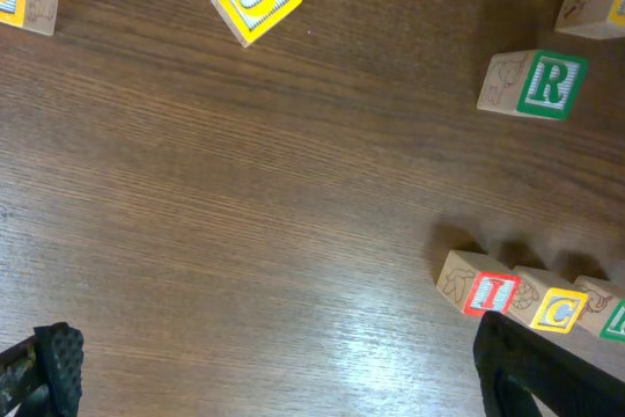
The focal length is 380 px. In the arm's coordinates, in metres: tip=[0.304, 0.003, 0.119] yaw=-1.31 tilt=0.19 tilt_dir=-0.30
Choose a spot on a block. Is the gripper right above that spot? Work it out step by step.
Block: at (535, 77)
Spot straight below the gripper: (242, 201)
Error right in the picture ≈ 0.144 m
Error up in the picture ≈ 0.070 m
Picture right, in the arm's axes = (cos(yaw), sin(yaw)) = (cos(-1.31), sin(-1.31)) = (0.258, -0.966)
Picture up, in the arm's axes = (-sin(yaw), cos(yaw)) = (0.966, 0.258)
Move = error right × picture right + error up × picture up = 0.144 × (0.258, -0.966) + 0.070 × (0.966, 0.258) = (0.105, -0.121) m
Target = tip + move = (0.304, 0.003) + (0.105, -0.121) = (0.409, -0.118) m
Distance to move = √(0.105² + (-0.121)²) = 0.160 m
Lined up (within 0.02 m)? 0.160 ≥ 0.02, so no
